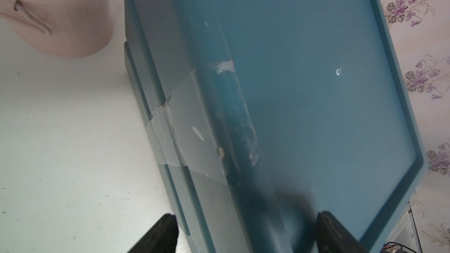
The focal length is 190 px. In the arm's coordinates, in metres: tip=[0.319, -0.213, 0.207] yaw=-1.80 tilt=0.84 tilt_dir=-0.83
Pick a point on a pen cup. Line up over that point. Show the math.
Pen cup: at (60, 19)
Where the gripper would land: (247, 221)
Error right in the image ≈ -0.112 m
Error up in the image ≈ 0.138 m
Image right, in the arm's axes = (cos(yaw), sin(yaw)) = (cos(-1.80), sin(-1.80)) = (-0.227, -0.974)
Image up, in the arm's axes = (-sin(yaw), cos(yaw)) = (0.974, -0.227)
Move = error right · image right + error up · image up = -0.112 · (-0.227, -0.974) + 0.138 · (0.974, -0.227) = (0.160, 0.078) m
New position = tip + move = (0.319, -0.213) + (0.160, 0.078) = (0.479, -0.135) m
Distance to move = √(0.160² + 0.078²) = 0.178 m
Lined up to begin with (within 0.02 m)? 0.178 ≥ 0.02, so no
